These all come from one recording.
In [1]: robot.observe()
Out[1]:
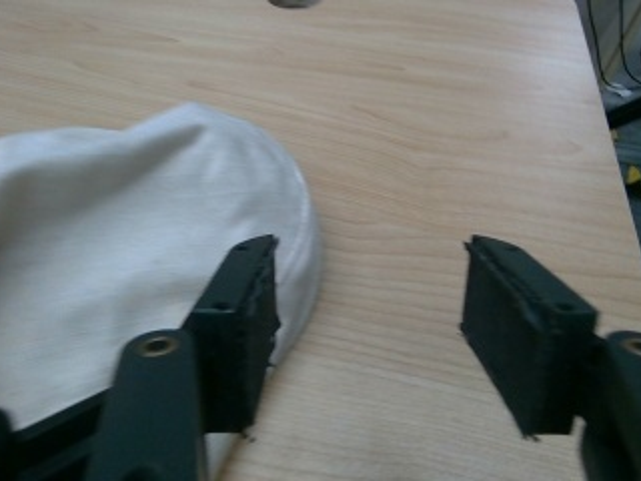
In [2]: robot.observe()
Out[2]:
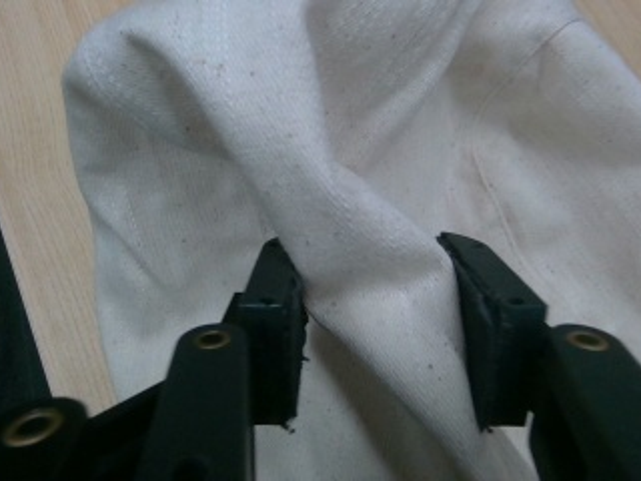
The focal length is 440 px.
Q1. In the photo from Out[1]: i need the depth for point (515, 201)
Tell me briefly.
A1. The z-distance from the camera to point (515, 201) is 9.1 inches.

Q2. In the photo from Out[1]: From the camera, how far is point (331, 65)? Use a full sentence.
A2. From where the picture was taken, point (331, 65) is about 12.5 inches away.

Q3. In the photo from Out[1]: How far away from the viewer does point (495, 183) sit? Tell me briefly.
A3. The distance from the camera to point (495, 183) is 9.4 inches.

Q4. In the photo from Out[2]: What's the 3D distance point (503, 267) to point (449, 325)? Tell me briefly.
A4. As the crow flies, point (503, 267) to point (449, 325) is 0.6 inches.

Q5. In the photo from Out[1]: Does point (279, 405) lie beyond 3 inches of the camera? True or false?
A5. true

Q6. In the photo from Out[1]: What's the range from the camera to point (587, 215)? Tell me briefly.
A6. Point (587, 215) has a depth from the camera of 8.8 inches.

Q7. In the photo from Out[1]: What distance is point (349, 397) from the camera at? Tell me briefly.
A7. The camera's distance to point (349, 397) comes out to 6.5 inches.

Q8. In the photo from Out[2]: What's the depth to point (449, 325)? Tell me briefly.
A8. Measured from the camera, point (449, 325) is 3.4 inches away.

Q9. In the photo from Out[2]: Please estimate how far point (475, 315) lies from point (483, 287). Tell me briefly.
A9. distance from point (475, 315) to point (483, 287) is roughly 0.2 inches

